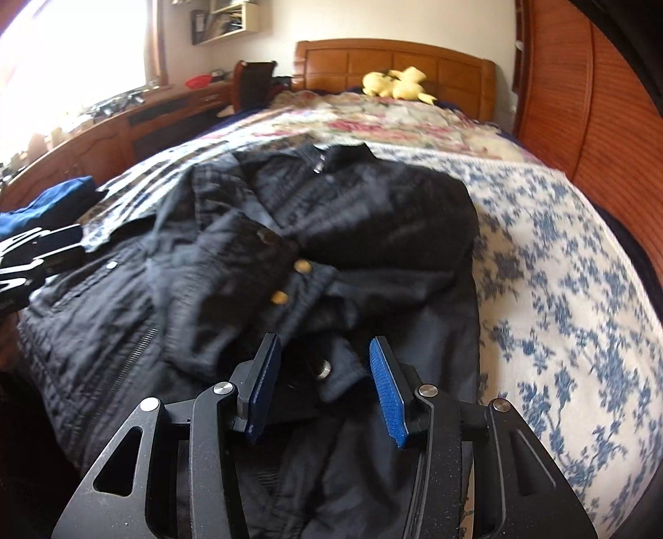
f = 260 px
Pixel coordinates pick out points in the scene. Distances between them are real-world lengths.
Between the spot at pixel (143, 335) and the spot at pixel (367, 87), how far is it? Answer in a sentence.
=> The vector from the spot at pixel (367, 87) to the spot at pixel (143, 335) has a length of 165.9 centimeters.
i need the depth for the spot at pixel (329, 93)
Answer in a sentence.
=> The distance from the camera to the spot at pixel (329, 93) is 136.0 centimeters.
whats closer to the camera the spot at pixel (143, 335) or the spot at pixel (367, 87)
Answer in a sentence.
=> Depth-wise, of the spot at pixel (143, 335) and the spot at pixel (367, 87), the nearer is the spot at pixel (143, 335).
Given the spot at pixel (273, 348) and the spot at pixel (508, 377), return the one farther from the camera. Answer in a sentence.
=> Out of the spot at pixel (273, 348) and the spot at pixel (508, 377), the one further from the camera is the spot at pixel (508, 377).
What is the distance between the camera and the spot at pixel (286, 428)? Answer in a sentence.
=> Along the camera's viewing axis, the spot at pixel (286, 428) is 12.9 centimeters out.
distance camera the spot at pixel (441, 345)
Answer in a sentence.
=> From the viewpoint of this photo, the spot at pixel (441, 345) is 16.8 centimeters away.
